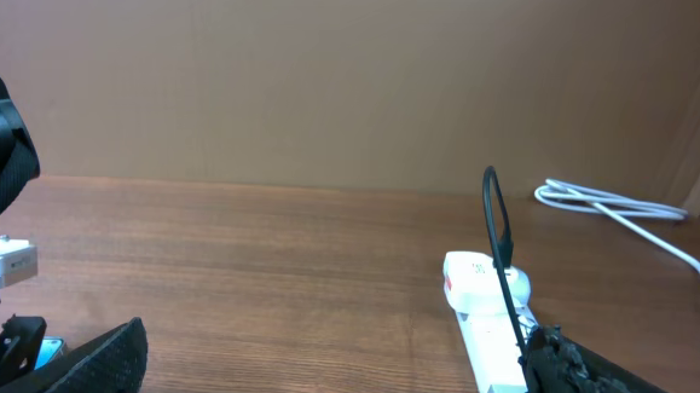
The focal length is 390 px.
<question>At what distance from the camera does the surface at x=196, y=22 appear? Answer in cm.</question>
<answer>Somewhere near 54.2 centimetres.</answer>
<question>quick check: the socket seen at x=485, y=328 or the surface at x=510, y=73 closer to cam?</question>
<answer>The socket seen at x=485, y=328, by the look of it.</answer>
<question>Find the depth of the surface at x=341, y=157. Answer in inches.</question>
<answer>Approximately 24.9 inches.</answer>
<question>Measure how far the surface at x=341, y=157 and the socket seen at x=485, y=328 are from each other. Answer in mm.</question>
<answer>It's about 367 millimetres.</answer>
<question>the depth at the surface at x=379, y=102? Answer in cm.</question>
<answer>59.4 centimetres, roughly.</answer>
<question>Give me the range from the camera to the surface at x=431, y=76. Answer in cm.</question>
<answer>Depth: 58.0 centimetres.</answer>
